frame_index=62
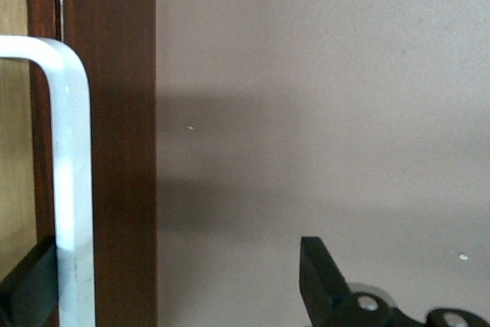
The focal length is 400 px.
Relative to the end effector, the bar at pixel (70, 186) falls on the left.
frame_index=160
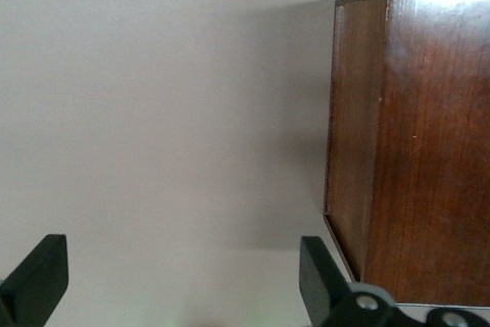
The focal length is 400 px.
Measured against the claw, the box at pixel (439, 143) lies right.
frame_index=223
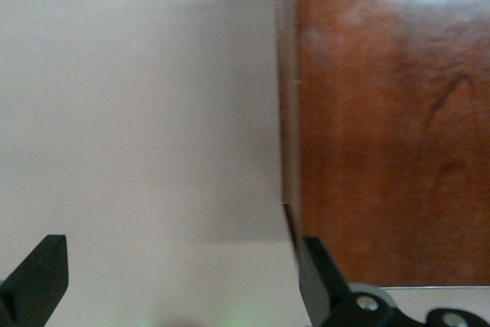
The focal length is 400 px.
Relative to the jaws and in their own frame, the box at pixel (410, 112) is 20.7 cm right, 3.8 cm up and 22.4 cm forward.
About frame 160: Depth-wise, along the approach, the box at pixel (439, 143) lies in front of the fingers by 23.2 cm.
